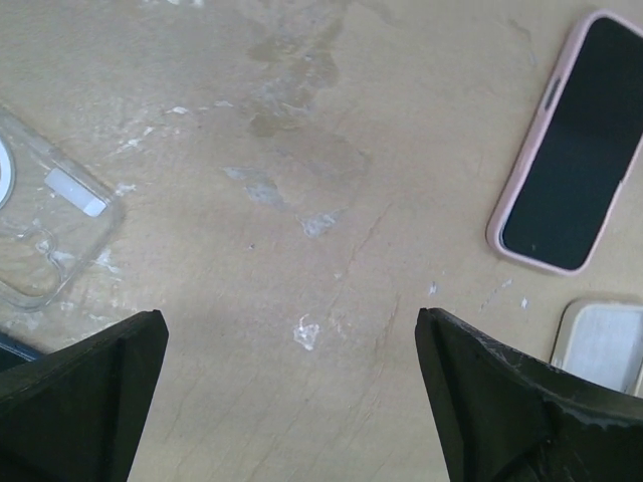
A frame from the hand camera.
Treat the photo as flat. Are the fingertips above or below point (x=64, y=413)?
above
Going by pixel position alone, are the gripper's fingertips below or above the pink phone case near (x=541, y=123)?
below
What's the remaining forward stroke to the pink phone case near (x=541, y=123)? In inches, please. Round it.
6 inches
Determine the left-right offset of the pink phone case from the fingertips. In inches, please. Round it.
6 inches right
